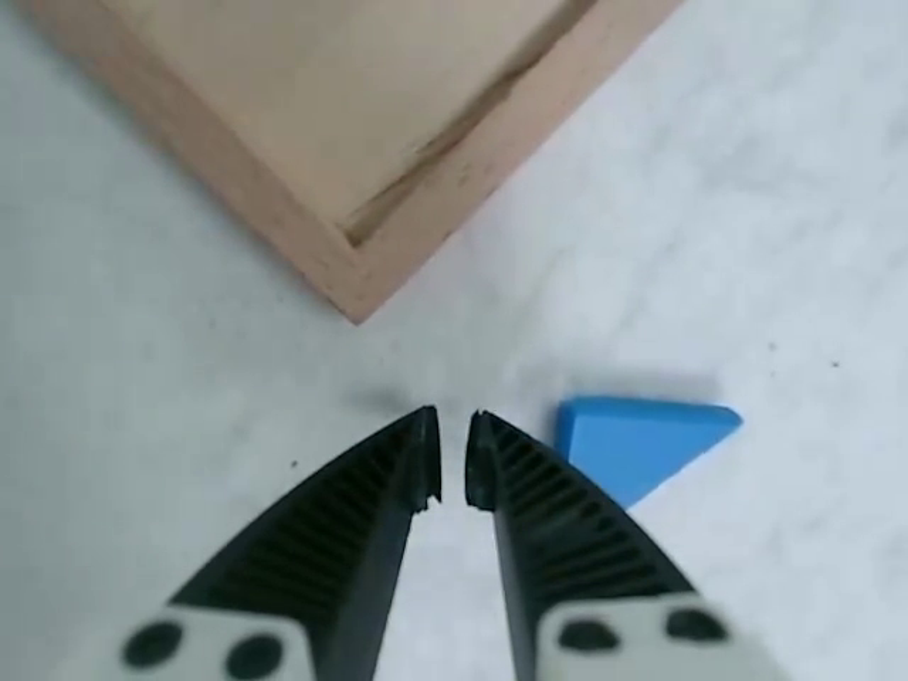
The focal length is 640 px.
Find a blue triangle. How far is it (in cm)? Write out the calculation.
Position in the image: (634, 437)
Endpoints: (643, 497), (650, 399)
Size in the image = √((650 - 643)² + (497 - 399)²) = 98 px
True size ≈ 1.9 cm
Depth = focal length · true size / size in the image = 640 · 1.9 / 98 = 12.4 cm
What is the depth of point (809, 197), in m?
0.12
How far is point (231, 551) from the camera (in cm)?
8.9
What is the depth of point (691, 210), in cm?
11.8
